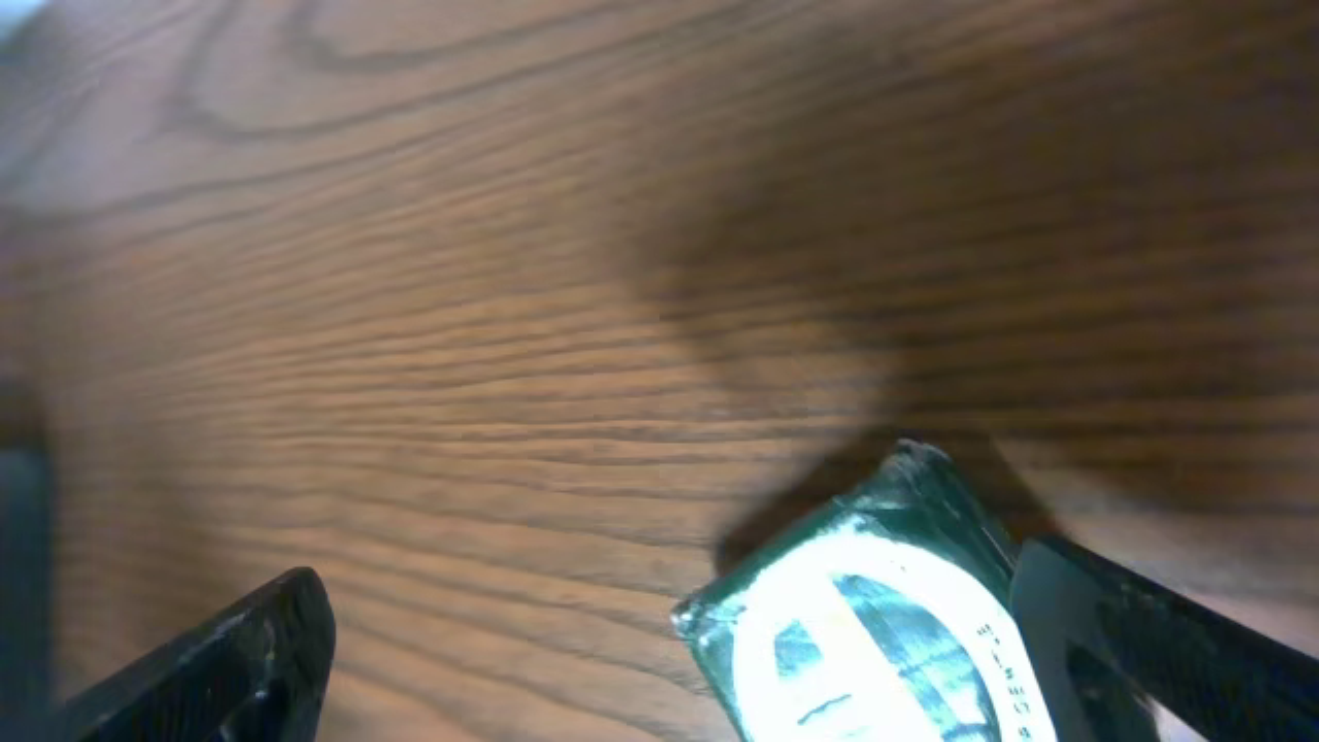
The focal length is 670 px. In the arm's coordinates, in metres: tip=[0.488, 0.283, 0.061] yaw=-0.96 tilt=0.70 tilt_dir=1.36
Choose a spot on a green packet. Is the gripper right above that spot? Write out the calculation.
Green packet: pixel (854, 639)
Where the gripper would land: (761, 558)
Offset right in the image ≈ 0.018 m
Offset up in the image ≈ -0.013 m
Image right, in the arm's axes = (cos(yaw), sin(yaw)) = (cos(-0.96), sin(-0.96)) = (0.574, -0.819)
Image up, in the arm's axes = (-sin(yaw), cos(yaw)) = (0.819, 0.574)
Move = offset right * image right + offset up * image up = 0.018 * (0.574, -0.819) + (-0.013) * (0.819, 0.574) = (0.000, -0.022) m
Target = tip + move = (0.488, 0.283) + (0.000, -0.022) = (0.488, 0.261) m
Length of the move = sqrt(0.000^2 + (-0.022)^2) = 0.022 m
Lined up (within 0.02 m)? 0.022 >= 0.02, so no
